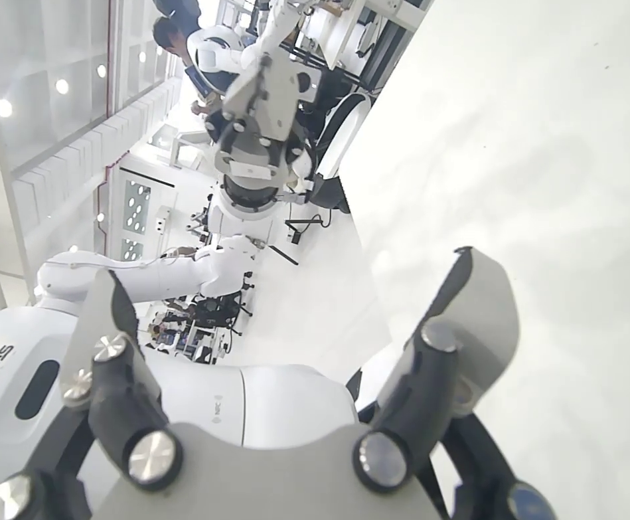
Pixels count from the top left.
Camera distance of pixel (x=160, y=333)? About 3979 millimeters.
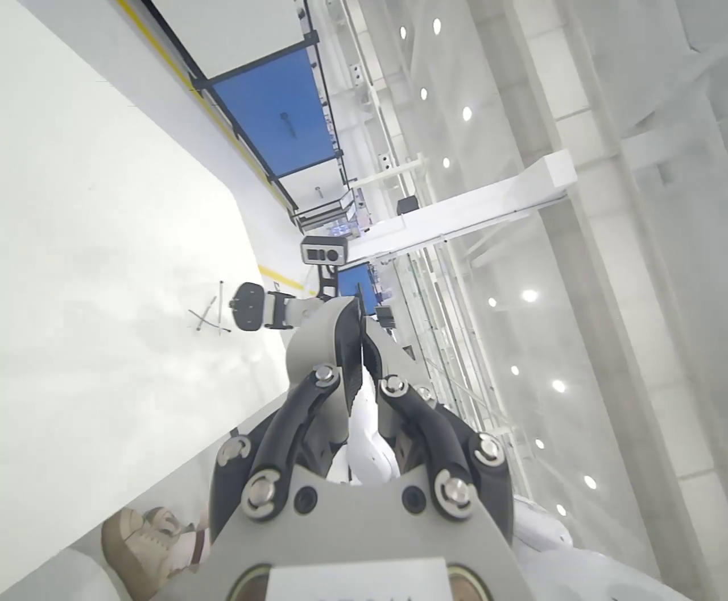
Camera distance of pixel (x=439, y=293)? About 5247 millimeters.
